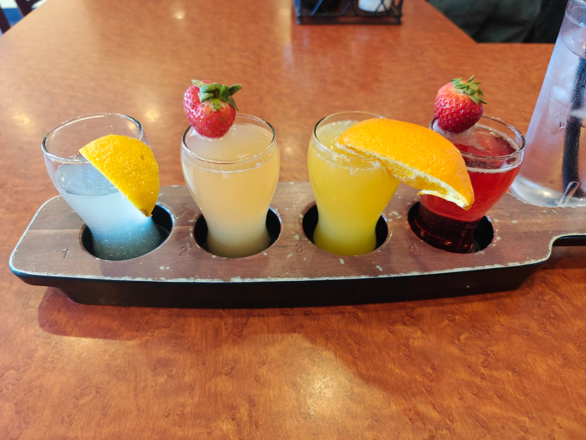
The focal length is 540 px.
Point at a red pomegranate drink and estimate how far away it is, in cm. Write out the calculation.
Position in the image: (485, 179)
Edges: (435, 246), (507, 123)
Size in pixels = sqrt((507 - 435)^2 + (246 - 123)^2) = 143 px
True size ≈ 9.4 cm
Depth = focal length * true size / size in pixels = 540 * 9.4 / 143 = 35.5 cm
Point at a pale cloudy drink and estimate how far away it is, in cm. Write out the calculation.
Position in the image: (233, 183)
Edges: (235, 256), (236, 114)
Size in pixels = sqrt((236 - 235)^2 + (256 - 114)^2) = 142 px
True size ≈ 9.0 cm
Depth = focal length * true size / size in pixels = 540 * 9.0 / 142 = 34.2 cm
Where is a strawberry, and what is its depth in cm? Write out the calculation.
Position in the image: (210, 107)
Edges: (201, 80), (219, 137)
Size in pixels = sqrt((219 - 201)^2 + (137 - 80)^2) = 60 px
True size ≈ 3.4 cm
Depth = focal length * true size / size in pixels = 540 * 3.4 / 60 = 30.6 cm
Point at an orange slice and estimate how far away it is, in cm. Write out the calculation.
Position in the image: (414, 157)
Edges: (353, 125), (473, 192)
Size in pixels = sqrt((473 - 353)^2 + (192 - 125)^2) = 137 px
True size ≈ 7.8 cm
Depth = focal length * true size / size in pixels = 540 * 7.8 / 137 = 30.7 cm
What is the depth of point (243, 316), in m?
0.34
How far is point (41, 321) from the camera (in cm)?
33.8
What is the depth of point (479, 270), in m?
0.34
